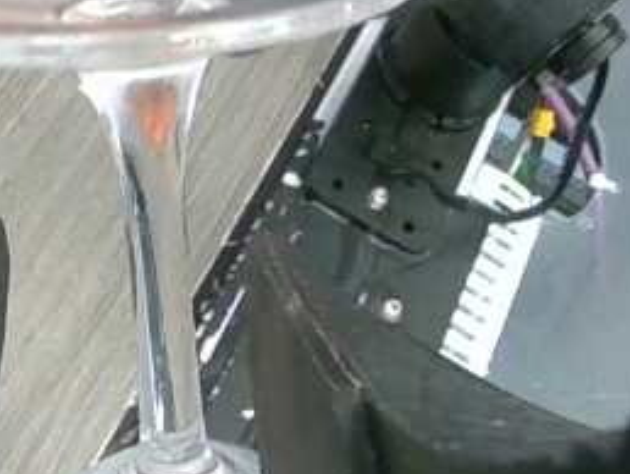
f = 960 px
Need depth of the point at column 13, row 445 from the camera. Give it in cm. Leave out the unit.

38.9

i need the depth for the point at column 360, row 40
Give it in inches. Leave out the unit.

20.6

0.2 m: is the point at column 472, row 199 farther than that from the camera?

Yep

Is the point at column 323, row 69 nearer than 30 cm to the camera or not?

Nope

